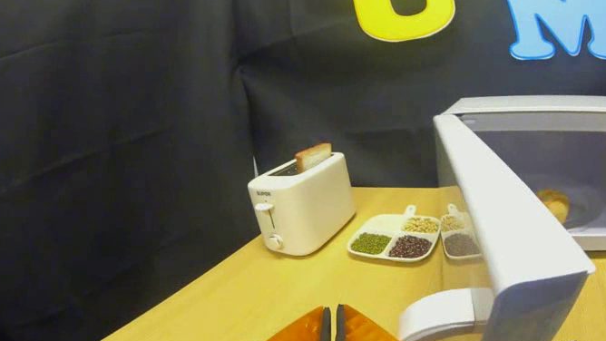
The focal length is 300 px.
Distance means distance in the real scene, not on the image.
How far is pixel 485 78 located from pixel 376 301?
0.606 meters

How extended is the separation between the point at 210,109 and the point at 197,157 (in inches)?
6.75

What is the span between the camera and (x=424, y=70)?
65.4 cm

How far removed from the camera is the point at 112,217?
0.648 meters

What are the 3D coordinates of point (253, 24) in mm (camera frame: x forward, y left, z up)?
(872, 180, 560)

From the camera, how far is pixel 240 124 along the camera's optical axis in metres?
0.947

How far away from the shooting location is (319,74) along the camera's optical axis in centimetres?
81.3

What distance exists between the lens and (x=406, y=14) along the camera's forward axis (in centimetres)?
62.9

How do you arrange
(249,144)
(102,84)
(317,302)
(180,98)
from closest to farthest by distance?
(317,302) < (102,84) < (180,98) < (249,144)

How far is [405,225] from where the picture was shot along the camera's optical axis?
0.533 metres

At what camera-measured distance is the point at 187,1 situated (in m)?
0.755

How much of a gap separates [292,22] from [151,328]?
937mm

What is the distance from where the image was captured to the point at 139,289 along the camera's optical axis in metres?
0.672

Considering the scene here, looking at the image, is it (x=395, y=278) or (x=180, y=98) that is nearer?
(x=395, y=278)

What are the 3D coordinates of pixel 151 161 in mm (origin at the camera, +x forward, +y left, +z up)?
(734, 414, 34)

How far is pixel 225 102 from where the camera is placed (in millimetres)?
902

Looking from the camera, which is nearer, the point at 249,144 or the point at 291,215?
the point at 291,215

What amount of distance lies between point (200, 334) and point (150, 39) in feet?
2.733

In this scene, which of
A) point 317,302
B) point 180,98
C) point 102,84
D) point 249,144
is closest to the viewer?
point 317,302

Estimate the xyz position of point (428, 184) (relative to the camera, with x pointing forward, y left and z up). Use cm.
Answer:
(73.2, -32.9, -3.9)

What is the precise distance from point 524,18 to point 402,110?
433 mm

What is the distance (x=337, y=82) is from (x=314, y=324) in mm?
770

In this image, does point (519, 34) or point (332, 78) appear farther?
point (332, 78)
